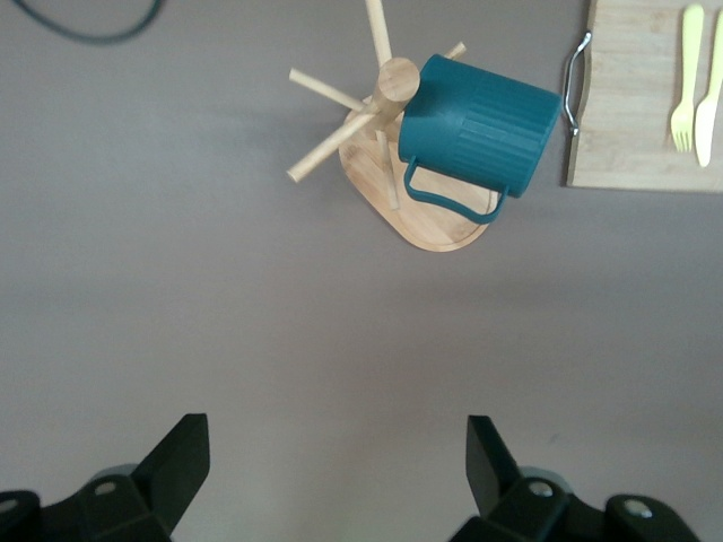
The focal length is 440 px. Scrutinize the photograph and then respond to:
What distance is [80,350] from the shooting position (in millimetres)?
579

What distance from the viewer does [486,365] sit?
1.975ft

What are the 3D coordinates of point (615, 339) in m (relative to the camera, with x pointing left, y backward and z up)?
(-0.344, -0.599, -0.087)

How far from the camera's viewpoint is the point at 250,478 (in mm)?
630

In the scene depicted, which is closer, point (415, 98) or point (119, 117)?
point (415, 98)

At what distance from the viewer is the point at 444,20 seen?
1.657 feet

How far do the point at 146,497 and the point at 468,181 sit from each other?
0.279 m

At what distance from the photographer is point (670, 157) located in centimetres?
53.1

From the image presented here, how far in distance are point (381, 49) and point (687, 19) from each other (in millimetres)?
439

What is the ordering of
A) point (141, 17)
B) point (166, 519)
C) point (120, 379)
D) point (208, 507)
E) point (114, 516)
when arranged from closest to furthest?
point (114, 516) < point (166, 519) < point (141, 17) < point (120, 379) < point (208, 507)

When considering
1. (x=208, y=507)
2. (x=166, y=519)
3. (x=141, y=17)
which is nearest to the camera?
(x=166, y=519)

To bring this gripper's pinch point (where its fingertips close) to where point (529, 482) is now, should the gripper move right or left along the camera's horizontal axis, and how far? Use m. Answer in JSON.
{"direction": "right", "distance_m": 0.052}

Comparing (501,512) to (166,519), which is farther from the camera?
(166,519)

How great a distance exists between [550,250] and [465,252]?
112mm

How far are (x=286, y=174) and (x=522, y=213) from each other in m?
0.302

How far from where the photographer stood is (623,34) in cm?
49.9

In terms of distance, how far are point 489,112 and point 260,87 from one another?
330 millimetres

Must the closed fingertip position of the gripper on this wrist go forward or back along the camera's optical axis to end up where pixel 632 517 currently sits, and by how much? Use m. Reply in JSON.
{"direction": "back", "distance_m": 0.071}

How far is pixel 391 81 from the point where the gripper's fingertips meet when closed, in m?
0.193

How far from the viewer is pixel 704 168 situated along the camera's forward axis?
1.757 feet

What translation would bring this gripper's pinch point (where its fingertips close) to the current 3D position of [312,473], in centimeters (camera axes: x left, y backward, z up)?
(6.6, -46.7, -22.4)

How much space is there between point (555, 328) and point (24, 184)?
70.1cm

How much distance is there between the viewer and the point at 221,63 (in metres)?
0.508

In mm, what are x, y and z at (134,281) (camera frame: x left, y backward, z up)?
(296, -561, -7)

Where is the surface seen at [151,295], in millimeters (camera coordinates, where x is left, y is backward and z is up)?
(276, -565, -25)

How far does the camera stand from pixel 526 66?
0.518 meters

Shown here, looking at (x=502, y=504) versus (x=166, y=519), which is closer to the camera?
(x=502, y=504)
